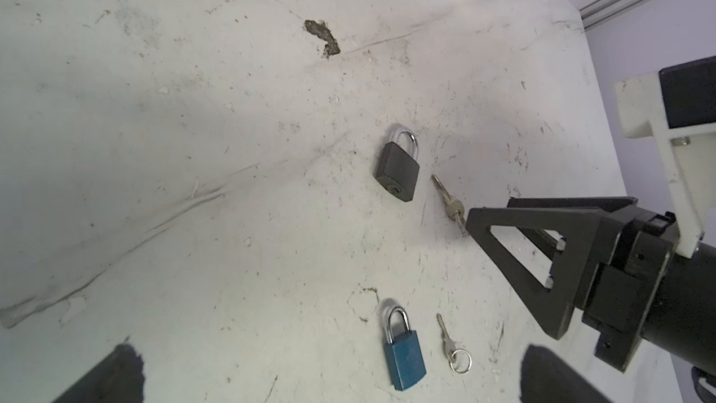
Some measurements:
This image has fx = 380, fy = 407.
Q1. Treating the image as a 2D array with row 0 at the bottom, is the silver key at <453, 206> in a lower-numbered row than the padlock at <400, 349>?
A1. no

Q2. If this image loads line by line from the top down, which of the silver key at <453, 206> or the padlock at <400, 349> appears on screen first?
A2. the silver key

